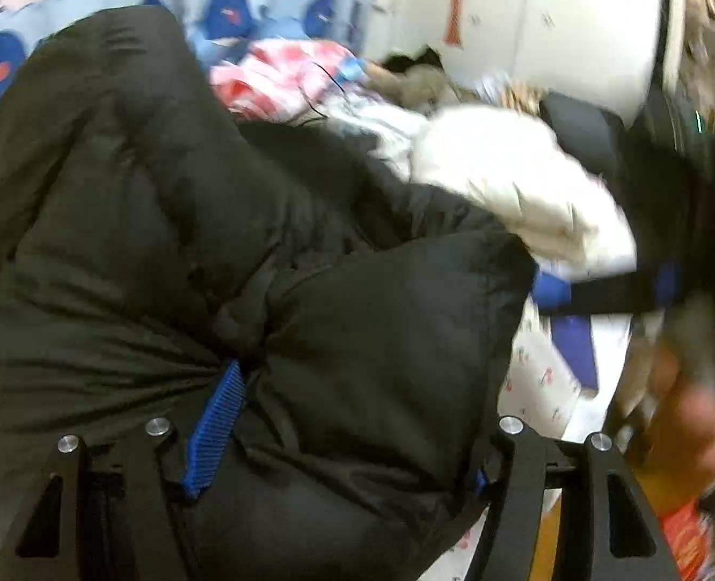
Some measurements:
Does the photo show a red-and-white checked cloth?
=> Yes
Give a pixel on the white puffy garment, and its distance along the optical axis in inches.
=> x=520, y=187, 15.1 in
